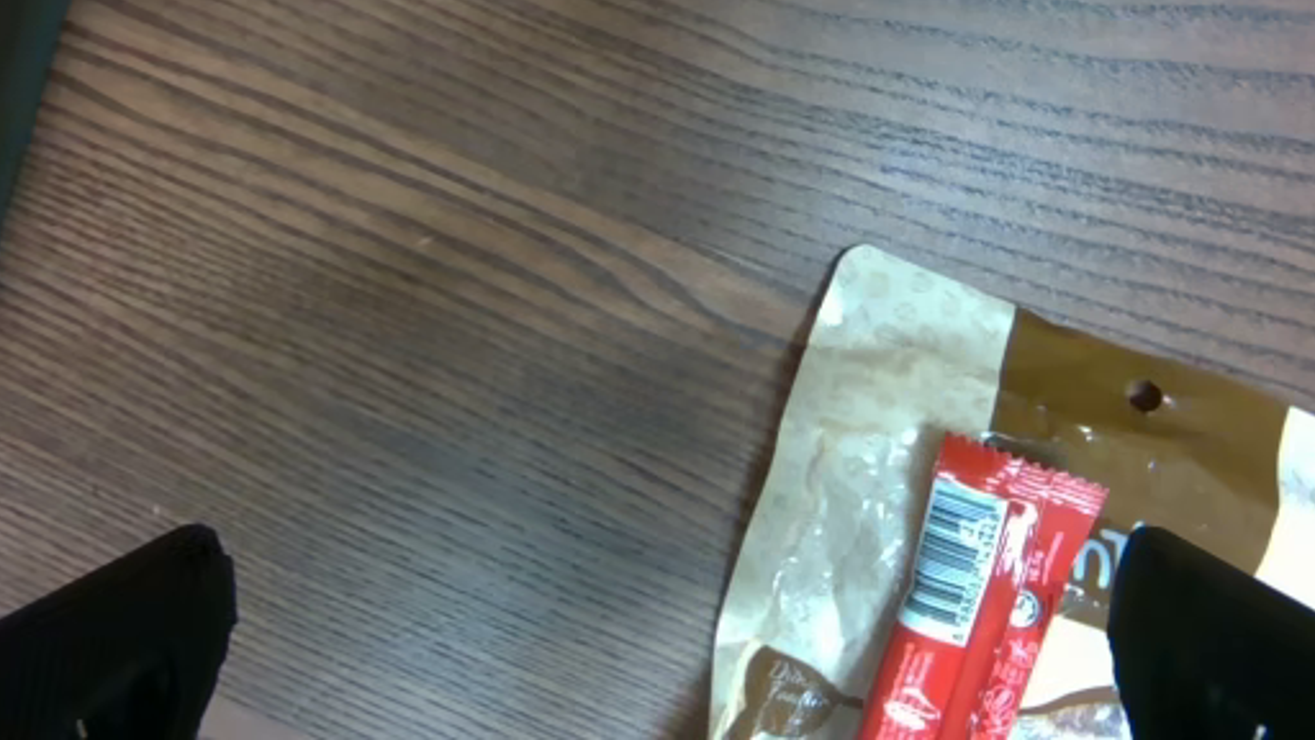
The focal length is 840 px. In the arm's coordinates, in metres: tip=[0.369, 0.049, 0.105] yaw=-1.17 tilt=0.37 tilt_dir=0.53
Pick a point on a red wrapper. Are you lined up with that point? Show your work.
Red wrapper: pixel (1008, 510)
Where the gripper would land: (678, 375)
Offset right in the picture ~ 0.070 m
Offset up in the picture ~ -0.020 m
Picture right, in the arm's axes = (cos(yaw), sin(yaw)) = (cos(-1.17), sin(-1.17)) = (0.390, -0.921)
Picture up, in the arm's axes = (-sin(yaw), cos(yaw)) = (0.921, 0.390)
Move = offset right * picture right + offset up * picture up = 0.070 * (0.390, -0.921) + (-0.020) * (0.921, 0.390) = (0.009, -0.072) m
Target = tip + move = (0.369, 0.049) + (0.009, -0.072) = (0.378, -0.023) m
Distance to move = sqrt(0.009**2 + (-0.072)**2) = 0.073 m
Lined up (within 0.02 m)? 0.073 >= 0.02, so no
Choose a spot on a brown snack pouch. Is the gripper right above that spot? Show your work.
Brown snack pouch: pixel (928, 363)
Where the gripper would land: (678, 375)
Offset right in the picture ~ 0.058 m
Offset up in the picture ~ 0.007 m
Picture right, in the arm's axes = (cos(yaw), sin(yaw)) = (cos(-1.17), sin(-1.17)) = (0.390, -0.921)
Picture up, in the arm's axes = (-sin(yaw), cos(yaw)) = (0.921, 0.390)
Move = offset right * picture right + offset up * picture up = 0.058 * (0.390, -0.921) + 0.007 * (0.921, 0.390) = (0.029, -0.051) m
Target = tip + move = (0.369, 0.049) + (0.029, -0.051) = (0.398, -0.002) m
Distance to move = sqrt(0.029**2 + (-0.051)**2) = 0.059 m
Lined up (within 0.02 m)? 0.059 >= 0.02, so no
